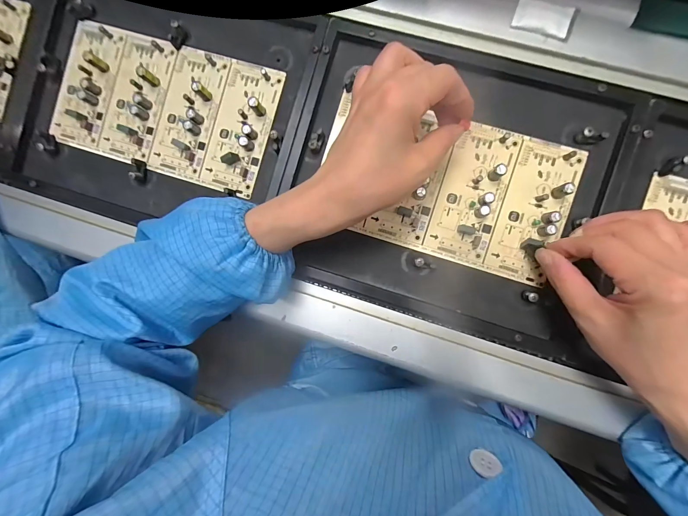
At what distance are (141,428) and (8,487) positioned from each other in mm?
51

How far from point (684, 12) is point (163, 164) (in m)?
0.482

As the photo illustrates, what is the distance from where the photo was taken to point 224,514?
0.450 feet

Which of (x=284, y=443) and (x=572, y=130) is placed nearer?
(x=284, y=443)

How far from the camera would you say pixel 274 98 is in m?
0.291

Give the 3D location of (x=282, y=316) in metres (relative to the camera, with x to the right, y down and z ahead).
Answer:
(-0.058, 0.056, 0.284)

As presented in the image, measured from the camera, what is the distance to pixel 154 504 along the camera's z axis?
12.7 centimetres

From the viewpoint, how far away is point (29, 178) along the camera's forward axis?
1.026ft

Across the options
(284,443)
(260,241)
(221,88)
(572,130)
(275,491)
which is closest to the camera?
(275,491)

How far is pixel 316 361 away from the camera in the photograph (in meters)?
0.433

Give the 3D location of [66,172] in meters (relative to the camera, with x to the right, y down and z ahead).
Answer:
(-0.293, -0.090, 0.315)

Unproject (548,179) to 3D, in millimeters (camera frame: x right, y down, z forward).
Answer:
(183, -71, 267)

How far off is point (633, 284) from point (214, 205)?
27.8 cm

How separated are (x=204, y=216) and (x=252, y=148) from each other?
0.126m

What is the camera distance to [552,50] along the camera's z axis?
25.7cm

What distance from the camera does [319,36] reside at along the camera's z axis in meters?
0.275

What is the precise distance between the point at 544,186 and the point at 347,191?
0.644 feet

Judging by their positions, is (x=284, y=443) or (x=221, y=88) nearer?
(x=284, y=443)

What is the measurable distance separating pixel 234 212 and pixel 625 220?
0.281 meters

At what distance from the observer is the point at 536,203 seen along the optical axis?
268 millimetres

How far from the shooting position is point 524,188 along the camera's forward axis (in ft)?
0.884

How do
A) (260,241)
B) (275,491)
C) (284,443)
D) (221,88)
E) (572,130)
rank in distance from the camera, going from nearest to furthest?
(275,491), (284,443), (260,241), (572,130), (221,88)

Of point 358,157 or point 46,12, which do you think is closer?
point 358,157
